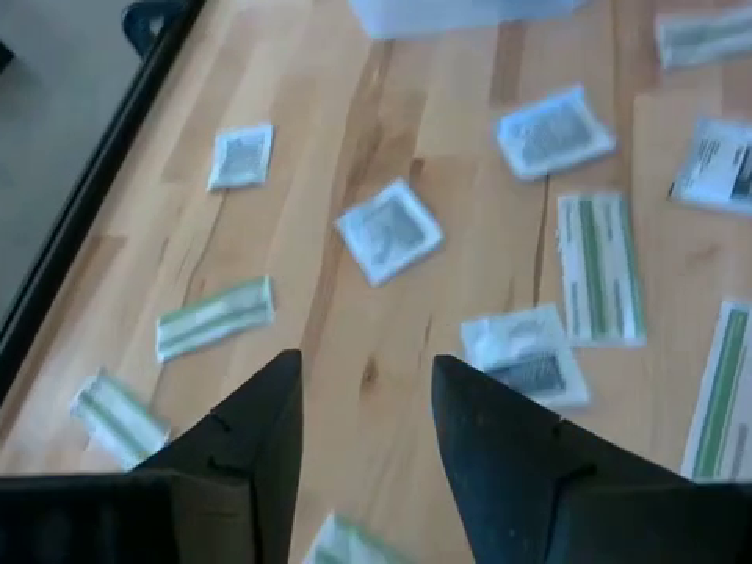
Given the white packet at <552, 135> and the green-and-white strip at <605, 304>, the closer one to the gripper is the green-and-white strip.
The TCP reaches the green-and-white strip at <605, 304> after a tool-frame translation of 0.13 m right, 0.04 m down and 0.14 m forward.
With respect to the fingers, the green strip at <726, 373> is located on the right.
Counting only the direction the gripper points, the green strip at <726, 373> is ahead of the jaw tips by 0.10 m.
